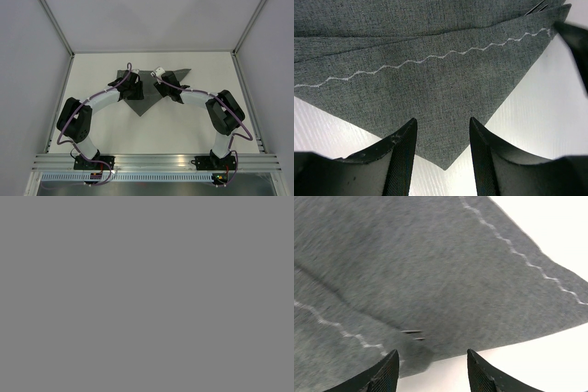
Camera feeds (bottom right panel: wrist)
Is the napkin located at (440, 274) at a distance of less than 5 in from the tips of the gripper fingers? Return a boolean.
true

